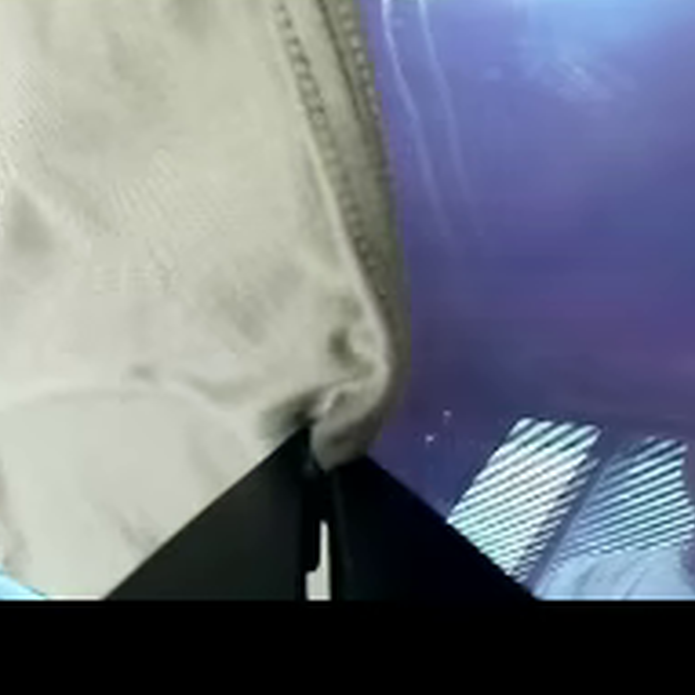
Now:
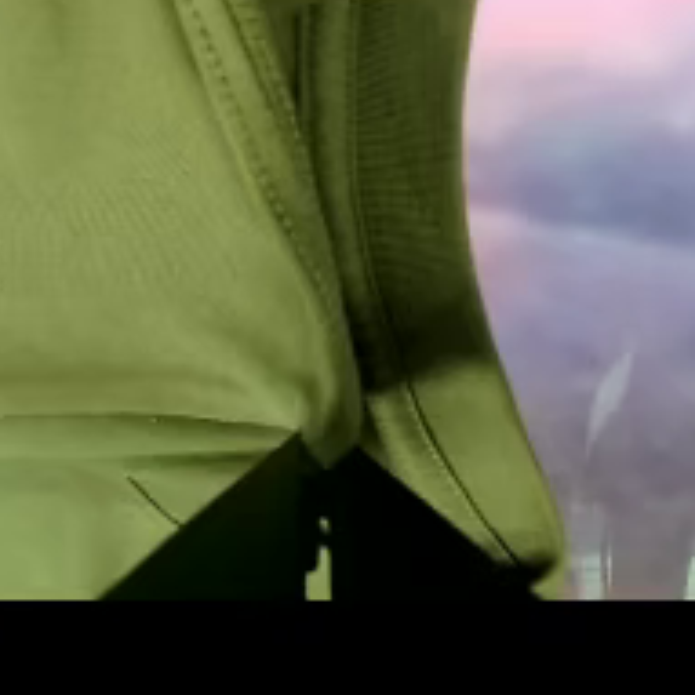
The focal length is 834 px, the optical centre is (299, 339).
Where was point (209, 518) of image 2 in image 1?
on the gripper
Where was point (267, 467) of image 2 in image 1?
on the gripper
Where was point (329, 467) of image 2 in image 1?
on the gripper
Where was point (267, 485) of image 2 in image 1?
on the gripper
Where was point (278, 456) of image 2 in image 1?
on the gripper
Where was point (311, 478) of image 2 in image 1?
on the gripper
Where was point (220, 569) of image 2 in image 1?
on the gripper
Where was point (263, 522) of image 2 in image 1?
on the gripper
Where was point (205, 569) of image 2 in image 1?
on the gripper
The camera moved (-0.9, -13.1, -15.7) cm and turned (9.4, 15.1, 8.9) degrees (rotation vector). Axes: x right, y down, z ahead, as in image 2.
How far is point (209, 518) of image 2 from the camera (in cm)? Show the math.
Match in image 1: it moves with the camera, so can't triangulate
Depth: about 12.2 cm
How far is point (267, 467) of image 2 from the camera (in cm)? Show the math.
Match in image 1: it moves with the camera, so can't triangulate
Depth: about 14.2 cm
